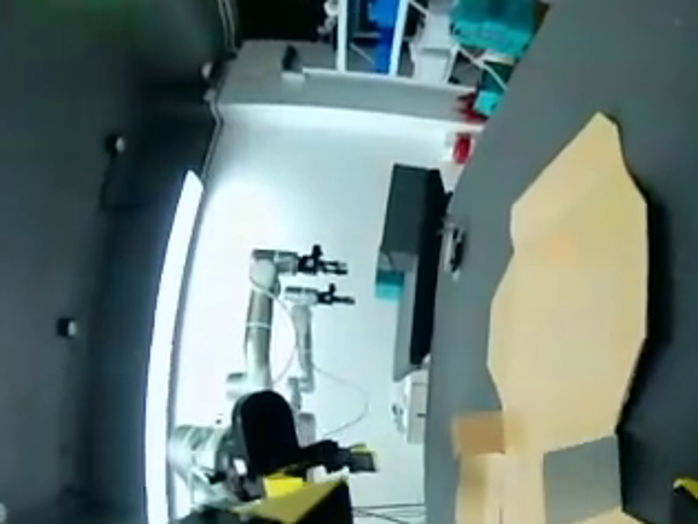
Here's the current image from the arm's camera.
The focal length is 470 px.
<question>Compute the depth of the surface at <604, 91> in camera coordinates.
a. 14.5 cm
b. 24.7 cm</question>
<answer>b. 24.7 cm</answer>
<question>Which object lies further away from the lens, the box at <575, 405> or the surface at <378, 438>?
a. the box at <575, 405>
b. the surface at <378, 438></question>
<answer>b. the surface at <378, 438></answer>
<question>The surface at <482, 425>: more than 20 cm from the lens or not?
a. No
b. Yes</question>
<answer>b. Yes</answer>
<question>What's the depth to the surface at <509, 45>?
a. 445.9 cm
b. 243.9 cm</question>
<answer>b. 243.9 cm</answer>
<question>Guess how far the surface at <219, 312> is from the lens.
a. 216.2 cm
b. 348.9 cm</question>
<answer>b. 348.9 cm</answer>
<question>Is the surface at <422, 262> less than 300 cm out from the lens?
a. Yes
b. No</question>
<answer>a. Yes</answer>
